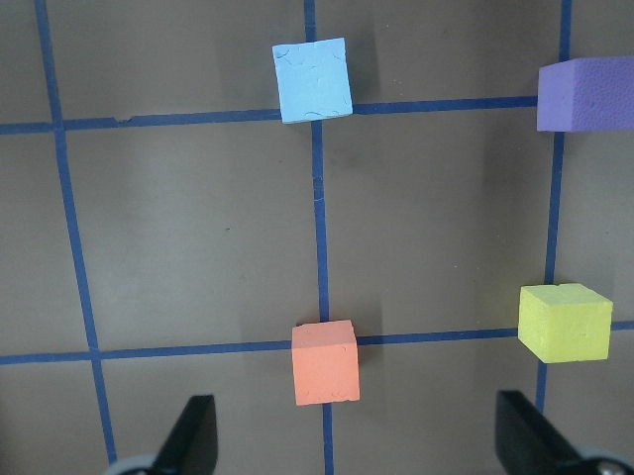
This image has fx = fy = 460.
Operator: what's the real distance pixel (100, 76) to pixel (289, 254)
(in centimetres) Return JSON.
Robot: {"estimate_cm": 24.4}
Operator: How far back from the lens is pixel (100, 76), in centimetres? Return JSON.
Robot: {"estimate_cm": 42.7}
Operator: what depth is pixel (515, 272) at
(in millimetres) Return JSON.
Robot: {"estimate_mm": 478}
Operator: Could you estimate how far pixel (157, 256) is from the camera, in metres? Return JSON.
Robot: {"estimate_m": 0.466}
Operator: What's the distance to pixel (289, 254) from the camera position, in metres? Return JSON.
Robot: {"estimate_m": 0.469}
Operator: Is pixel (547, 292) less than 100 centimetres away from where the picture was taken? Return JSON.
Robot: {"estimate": true}
